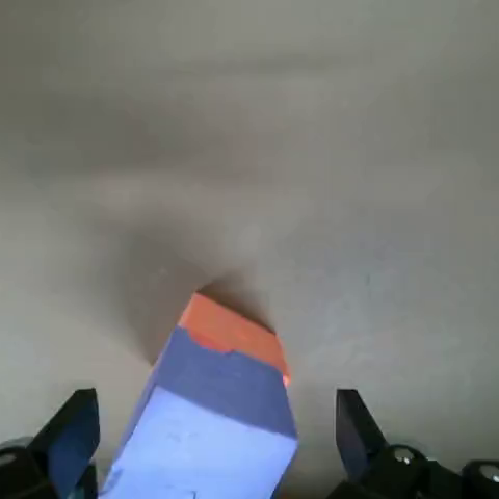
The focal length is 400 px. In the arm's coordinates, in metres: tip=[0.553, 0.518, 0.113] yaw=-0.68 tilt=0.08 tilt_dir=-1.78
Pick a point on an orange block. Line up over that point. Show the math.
Orange block: at (231, 326)
Where the gripper would land: (220, 392)
Gap right in the image ≈ 0.005 m
Gap up in the image ≈ -0.003 m
Image right, in the arm's axes = (cos(yaw), sin(yaw)) = (cos(-0.68), sin(-0.68)) = (0.778, -0.629)
Image up, in the arm's axes = (-sin(yaw), cos(yaw)) = (0.629, 0.778)
Move = gap right × image right + gap up × image up = 0.005 × (0.778, -0.629) + (-0.003) × (0.629, 0.778) = (0.002, -0.005) m
Target = tip + move = (0.553, 0.518) + (0.002, -0.005) = (0.555, 0.513) m
Distance to move = √(0.002² + (-0.005)²) = 0.005 m
Lined up before moving (within 0.02 m)? 0.005 < 0.02, so yes
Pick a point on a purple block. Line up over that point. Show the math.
Purple block: at (211, 416)
Where the gripper would land: (220, 392)
Gap right in the image ≈ -0.003 m
Gap up in the image ≈ 0.002 m
Image right, in the arm's axes = (cos(yaw), sin(yaw)) = (cos(-0.68), sin(-0.68)) = (0.778, -0.629)
Image up, in the arm's axes = (-sin(yaw), cos(yaw)) = (0.629, 0.778)
Move = gap right × image right + gap up × image up = -0.003 × (0.778, -0.629) + 0.002 × (0.629, 0.778) = (-0.001, 0.003) m
Target = tip + move = (0.553, 0.518) + (-0.001, 0.003) = (0.552, 0.521) m
Distance to move = √((-0.001)² + 0.003²) = 0.003 m
Lined up before moving (within 0.02 m)? 0.003 < 0.02, so yes
